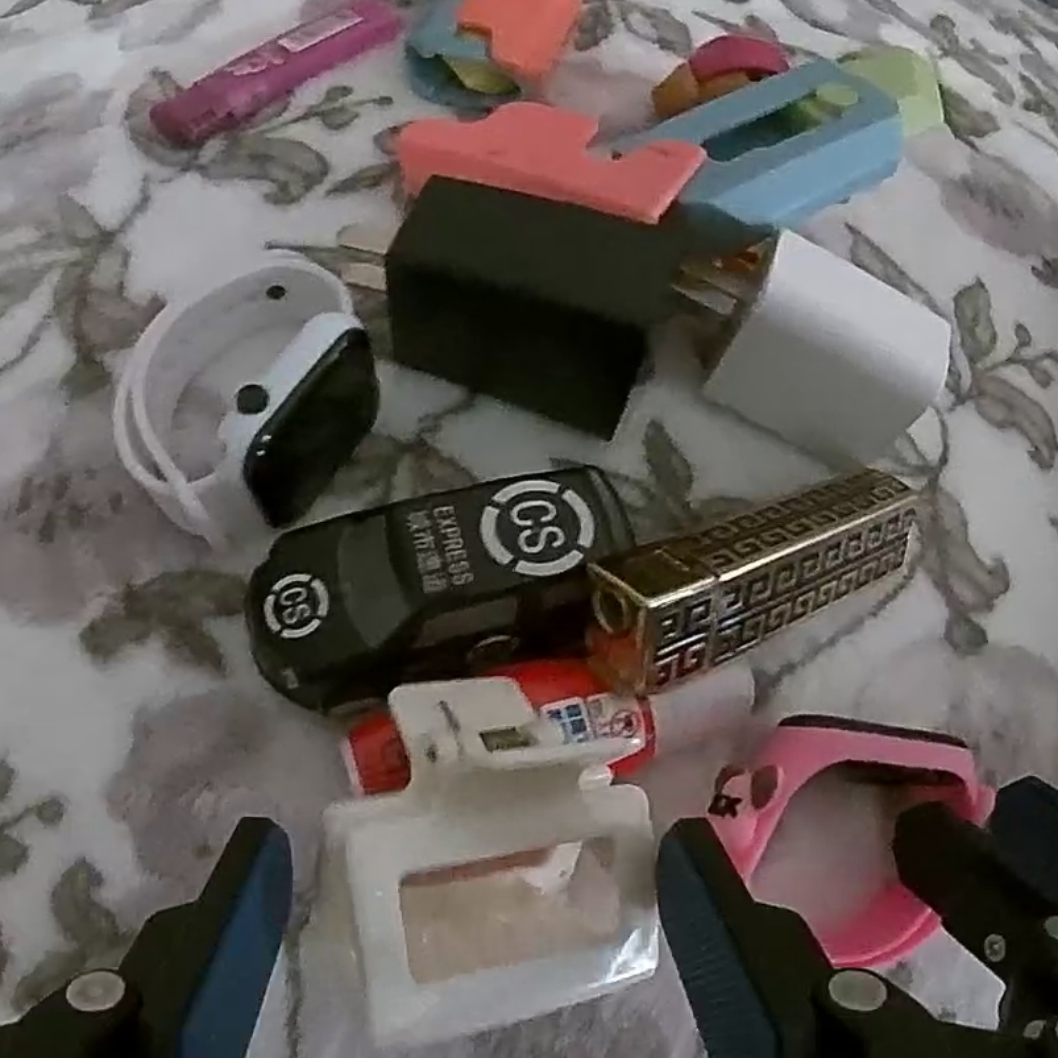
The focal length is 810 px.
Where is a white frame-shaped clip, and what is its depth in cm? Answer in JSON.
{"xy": [497, 779], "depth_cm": 11.2}
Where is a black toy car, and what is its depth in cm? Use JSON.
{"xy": [453, 583], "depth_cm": 13.0}
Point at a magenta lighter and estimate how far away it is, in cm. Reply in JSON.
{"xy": [241, 88], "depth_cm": 17.9}
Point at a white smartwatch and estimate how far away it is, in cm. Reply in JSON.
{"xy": [285, 434], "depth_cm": 13.5}
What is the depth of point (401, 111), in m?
0.191
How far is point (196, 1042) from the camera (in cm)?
7.5
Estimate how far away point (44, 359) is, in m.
0.163
